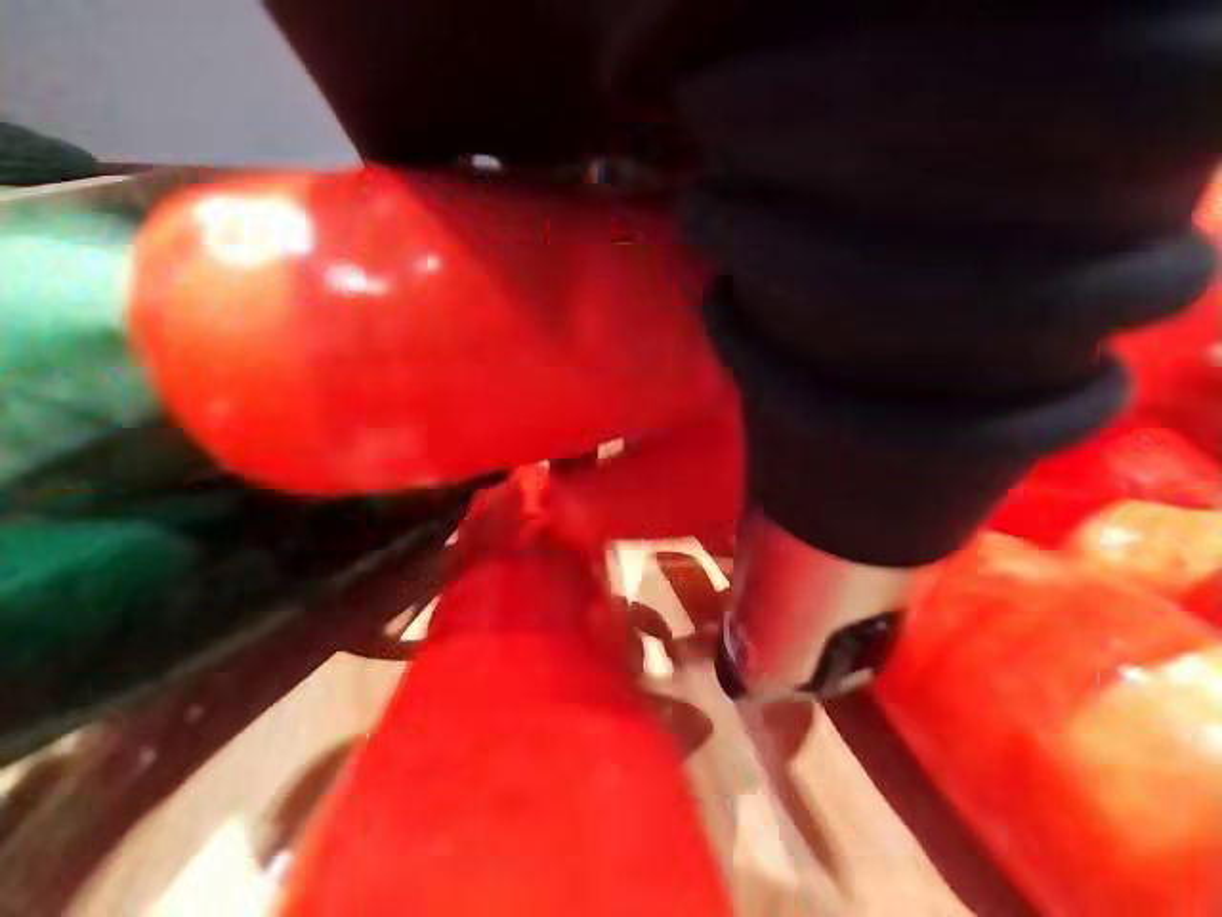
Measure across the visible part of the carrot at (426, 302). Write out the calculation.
Actual span: about 4.2 cm
Opposite edges: (419, 173), (436, 484)
Span in the image = sqrt((436 - 419)^2 + (484 - 173)^2) = 311 px
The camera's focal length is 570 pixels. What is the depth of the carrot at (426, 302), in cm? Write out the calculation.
Depth = focal length * actual span / span in the image = 570 * 4.2 / 311 = 7.7 cm
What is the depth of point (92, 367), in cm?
7.6
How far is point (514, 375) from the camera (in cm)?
7.6
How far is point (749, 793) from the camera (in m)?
0.12
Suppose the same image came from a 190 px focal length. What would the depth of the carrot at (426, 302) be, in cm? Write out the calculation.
Depth = focal length * actual span / span in the image = 190 * 4.2 / 311 = 2.6 cm
